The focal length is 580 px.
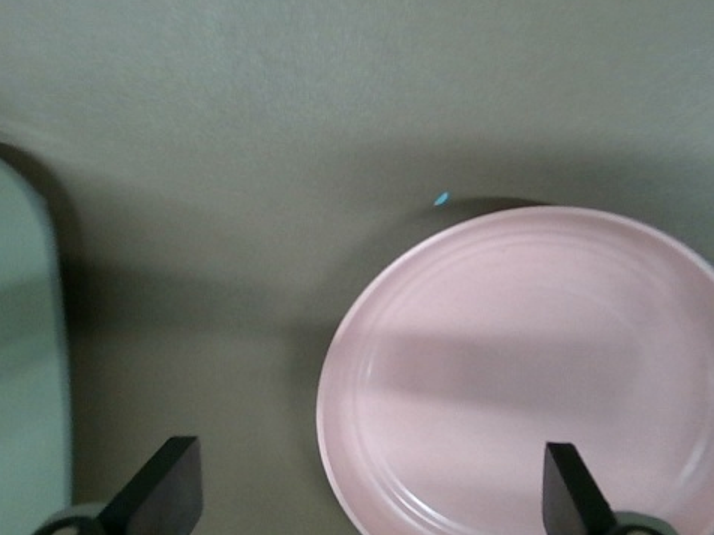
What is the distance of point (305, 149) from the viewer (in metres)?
0.258

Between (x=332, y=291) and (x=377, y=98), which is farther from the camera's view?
(x=332, y=291)

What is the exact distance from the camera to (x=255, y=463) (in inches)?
11.88

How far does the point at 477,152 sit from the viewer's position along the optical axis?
0.818 ft

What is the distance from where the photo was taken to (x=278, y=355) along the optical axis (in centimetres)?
28.5

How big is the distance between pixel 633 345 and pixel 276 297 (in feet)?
0.552

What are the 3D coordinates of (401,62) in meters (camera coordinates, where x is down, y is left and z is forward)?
(-0.087, -0.019, 0.243)

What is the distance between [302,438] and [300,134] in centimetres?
14.9

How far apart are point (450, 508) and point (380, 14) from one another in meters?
0.236

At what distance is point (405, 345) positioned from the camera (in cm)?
27.2

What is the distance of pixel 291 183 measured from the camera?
26.2 cm

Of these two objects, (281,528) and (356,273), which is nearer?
(356,273)

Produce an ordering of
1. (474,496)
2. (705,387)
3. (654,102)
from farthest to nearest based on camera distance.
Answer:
(474,496) > (705,387) > (654,102)

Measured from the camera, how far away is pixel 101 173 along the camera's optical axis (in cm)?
27.1

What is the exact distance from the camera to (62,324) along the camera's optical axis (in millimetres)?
277

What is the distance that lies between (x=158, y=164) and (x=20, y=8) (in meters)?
0.084

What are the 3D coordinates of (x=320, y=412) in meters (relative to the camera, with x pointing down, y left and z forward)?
(0.065, 0.016, 0.264)

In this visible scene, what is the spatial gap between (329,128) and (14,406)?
171 mm

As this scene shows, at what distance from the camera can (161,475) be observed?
135 mm

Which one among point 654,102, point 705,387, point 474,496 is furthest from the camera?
point 474,496

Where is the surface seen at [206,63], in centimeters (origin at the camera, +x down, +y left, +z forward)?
(-8.8, 6.4, 25.3)

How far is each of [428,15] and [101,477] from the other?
0.277m

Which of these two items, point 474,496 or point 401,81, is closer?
point 401,81
